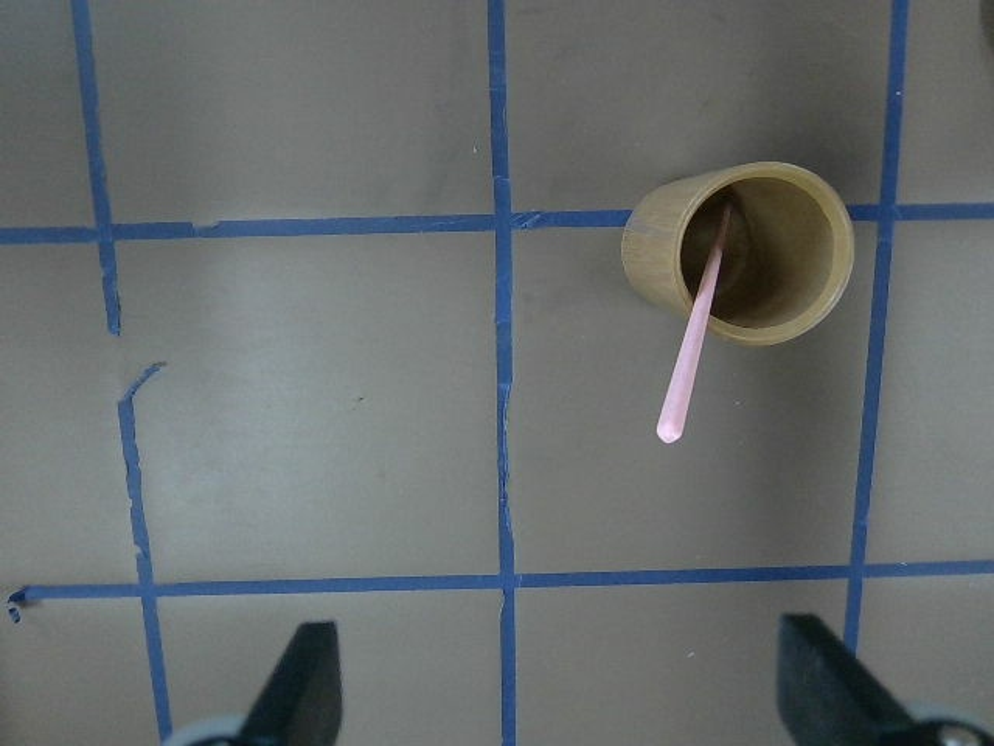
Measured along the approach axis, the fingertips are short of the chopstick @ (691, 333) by 153 millimetres.
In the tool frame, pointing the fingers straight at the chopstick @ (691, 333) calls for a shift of 69 millimetres right and 58 millimetres up.
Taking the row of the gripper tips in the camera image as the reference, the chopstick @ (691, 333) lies above it.
